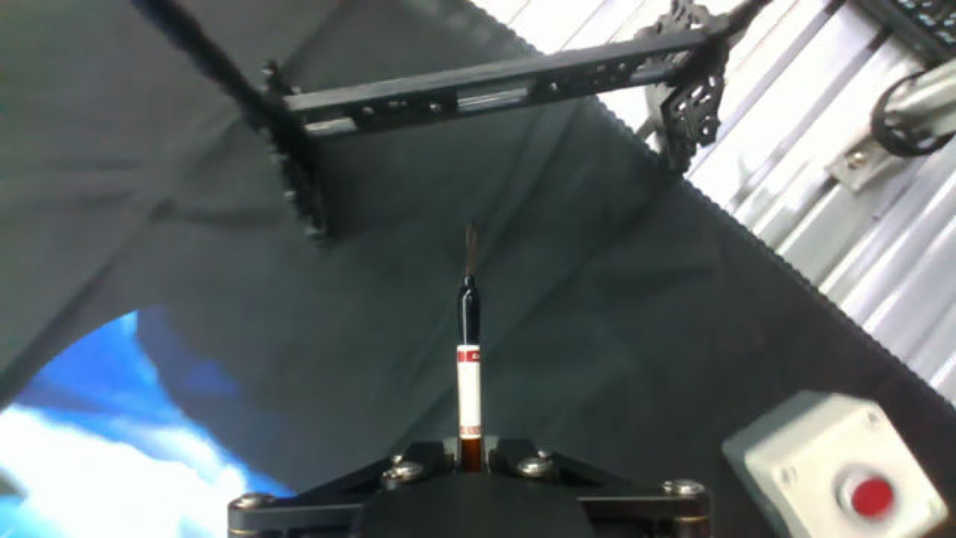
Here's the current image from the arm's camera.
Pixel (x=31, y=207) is 0 inches above the table.
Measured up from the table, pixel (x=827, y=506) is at 3 inches.
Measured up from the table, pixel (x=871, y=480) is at 4 inches.
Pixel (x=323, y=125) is 3 inches above the table.
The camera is 18 inches above the table.
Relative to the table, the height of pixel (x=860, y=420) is 3 inches.
